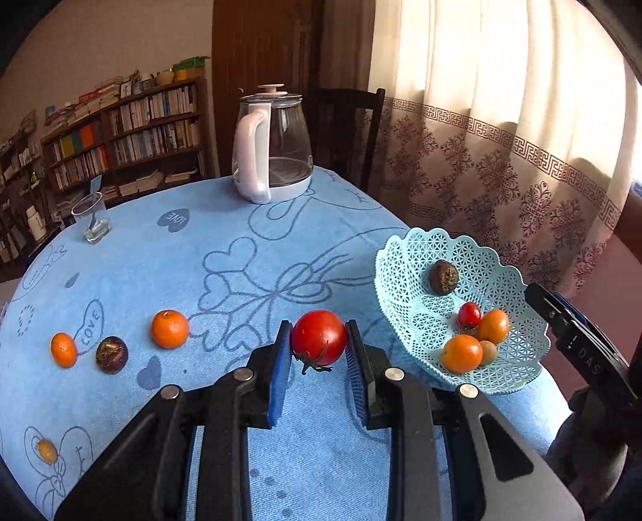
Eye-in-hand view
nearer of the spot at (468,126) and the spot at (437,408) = The spot at (437,408).
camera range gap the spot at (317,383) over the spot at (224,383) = 0.123 metres.
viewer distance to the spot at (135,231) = 0.342 metres.
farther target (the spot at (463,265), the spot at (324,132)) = The spot at (324,132).
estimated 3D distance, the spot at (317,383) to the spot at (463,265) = 0.234 metres.
